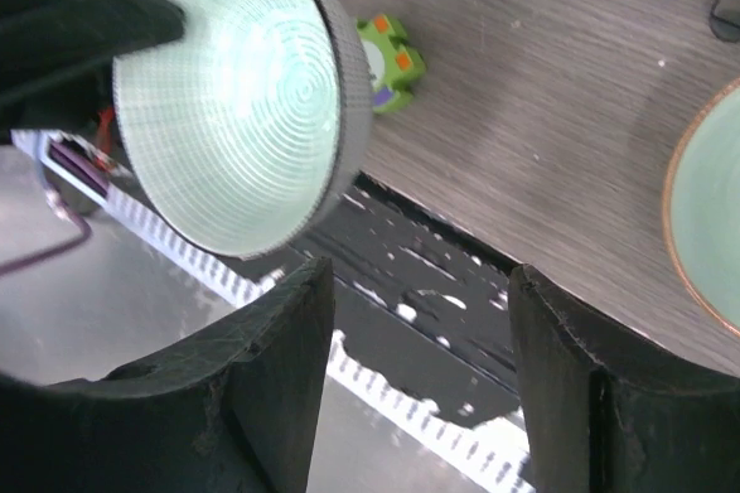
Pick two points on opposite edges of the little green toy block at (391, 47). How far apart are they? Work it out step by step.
Real size ≈ 5.1 cm
Edge pixels: (384, 14), (403, 104)
Size in pixels = √((403 - 384)² + (104 - 14)²) = 92 px
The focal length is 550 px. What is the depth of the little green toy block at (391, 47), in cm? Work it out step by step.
Distance from the camera = focal length · real size / size in pixels = 550 · 5.1 / 92 = 30.5 cm
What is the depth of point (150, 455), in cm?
5.3
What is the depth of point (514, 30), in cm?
29.5
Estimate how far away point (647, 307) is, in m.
0.29
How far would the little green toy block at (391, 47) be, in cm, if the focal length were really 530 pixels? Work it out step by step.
Distance from the camera = focal length · real size / size in pixels = 530 · 5.1 / 92 = 29.4 cm
